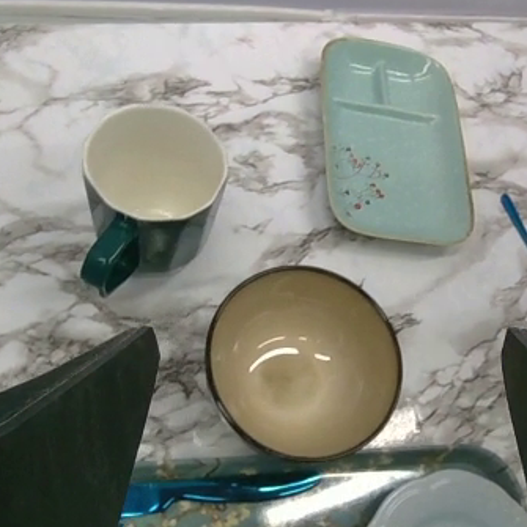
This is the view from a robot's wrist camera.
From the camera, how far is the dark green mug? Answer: around 38.4 cm
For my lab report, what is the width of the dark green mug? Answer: around 7.5 cm
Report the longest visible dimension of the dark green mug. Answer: around 11.0 cm
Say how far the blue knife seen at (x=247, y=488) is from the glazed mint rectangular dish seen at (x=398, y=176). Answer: around 29.7 cm
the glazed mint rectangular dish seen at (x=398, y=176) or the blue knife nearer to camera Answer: the blue knife
